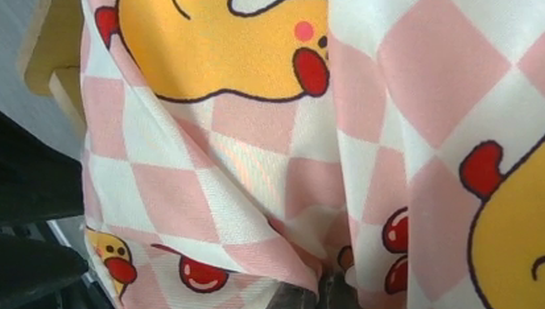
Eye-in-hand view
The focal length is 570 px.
The camera is separated from the surface at <148, 149> by 12.5 centimeters.
Looking through the camera, the surface at <107, 78> is about 13.1 centimeters away.
The surface at <355, 64> and the surface at <506, 20> are 2.7 centimeters apart.
Of the surface at <483, 163> and the surface at <231, 126>, the more remote from the camera is the surface at <231, 126>.
From the camera's viewpoint, the closer of the surface at <506, 20> and the surface at <296, 288> is the surface at <506, 20>.
Between the surface at <231, 126> and the surface at <483, 163>, the distance is 5.0 centimeters.
